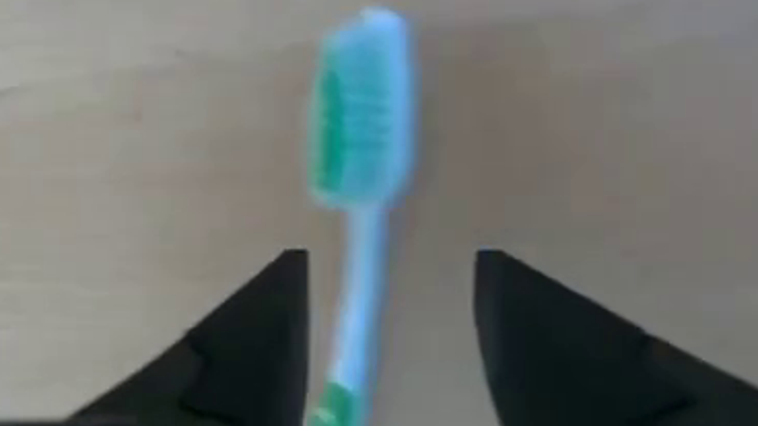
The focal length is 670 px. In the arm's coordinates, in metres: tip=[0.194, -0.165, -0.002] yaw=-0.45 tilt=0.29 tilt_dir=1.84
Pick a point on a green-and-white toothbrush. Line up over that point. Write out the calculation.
Green-and-white toothbrush: pixel (365, 101)
Going straight down, the gripper lands at: (407, 260)
Offset right in the picture ≈ -0.008 m
Offset up in the picture ≈ 0.027 m
Picture right, in the arm's axes = (cos(yaw), sin(yaw)) = (cos(-0.45), sin(-0.45)) = (0.900, -0.435)
Picture up, in the arm's axes = (-sin(yaw), cos(yaw)) = (0.435, 0.900)
Move = offset right * picture right + offset up * picture up = -0.008 * (0.900, -0.435) + 0.027 * (0.435, 0.900) = (0.005, 0.028) m
Target = tip + move = (0.194, -0.165) + (0.005, 0.028) = (0.199, -0.137) m
Length of the move = sqrt(0.005^2 + 0.028^2) = 0.028 m
Lined up before the move (within 0.02 m)? 0.028 >= 0.02, so no
